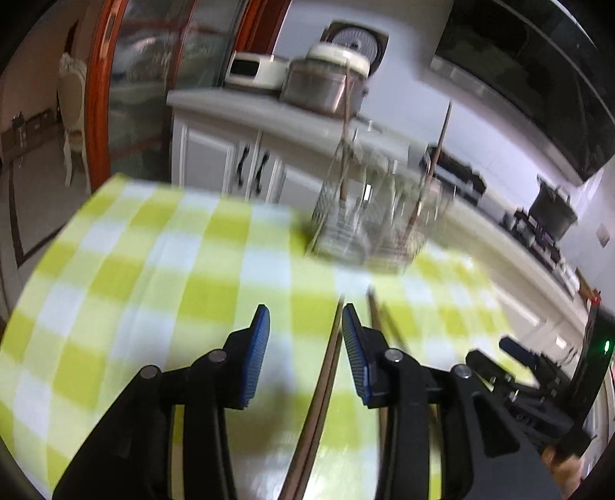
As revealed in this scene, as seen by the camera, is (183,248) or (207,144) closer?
(183,248)

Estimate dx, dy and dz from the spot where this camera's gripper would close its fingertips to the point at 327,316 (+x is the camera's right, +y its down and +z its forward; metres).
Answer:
(0.022, 0.034, 0.122)

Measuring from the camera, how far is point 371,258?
1.005 feet

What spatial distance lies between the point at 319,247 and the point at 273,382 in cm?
17.0

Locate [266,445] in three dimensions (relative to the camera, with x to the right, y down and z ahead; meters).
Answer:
(-0.032, 0.150, 0.138)

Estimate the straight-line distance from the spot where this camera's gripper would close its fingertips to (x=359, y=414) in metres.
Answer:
0.13

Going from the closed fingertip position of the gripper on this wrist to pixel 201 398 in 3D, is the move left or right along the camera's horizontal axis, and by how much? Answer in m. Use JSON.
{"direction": "left", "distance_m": 0.032}

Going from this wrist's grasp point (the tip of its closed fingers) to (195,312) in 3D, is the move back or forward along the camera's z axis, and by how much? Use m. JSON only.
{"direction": "forward", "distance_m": 0.075}

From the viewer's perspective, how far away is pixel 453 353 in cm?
26.0

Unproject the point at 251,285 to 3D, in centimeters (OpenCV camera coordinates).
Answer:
(-6.0, 3.5, 25.2)

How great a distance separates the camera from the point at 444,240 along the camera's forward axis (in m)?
0.51

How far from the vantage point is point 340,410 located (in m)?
0.18

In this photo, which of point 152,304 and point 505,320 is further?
point 505,320

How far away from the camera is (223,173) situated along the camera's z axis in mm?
673

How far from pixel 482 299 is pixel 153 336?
0.54 m

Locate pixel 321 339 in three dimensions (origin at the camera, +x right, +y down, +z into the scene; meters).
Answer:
(0.015, 0.087, 0.229)

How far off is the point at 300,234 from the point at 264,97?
69.6cm

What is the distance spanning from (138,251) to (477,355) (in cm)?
36.5

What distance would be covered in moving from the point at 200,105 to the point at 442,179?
72.2 centimetres

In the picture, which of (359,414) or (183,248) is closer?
(359,414)

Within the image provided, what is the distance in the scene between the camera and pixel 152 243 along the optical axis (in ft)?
0.80

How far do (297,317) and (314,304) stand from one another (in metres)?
0.03

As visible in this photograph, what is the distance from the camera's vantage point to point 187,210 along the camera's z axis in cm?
30.6

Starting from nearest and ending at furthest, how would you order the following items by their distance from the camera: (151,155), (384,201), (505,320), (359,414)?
1. (359,414)
2. (384,201)
3. (505,320)
4. (151,155)

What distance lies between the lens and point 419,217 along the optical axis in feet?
0.88

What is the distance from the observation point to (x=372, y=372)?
0.07 m

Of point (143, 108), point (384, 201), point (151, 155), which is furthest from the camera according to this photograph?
point (151, 155)
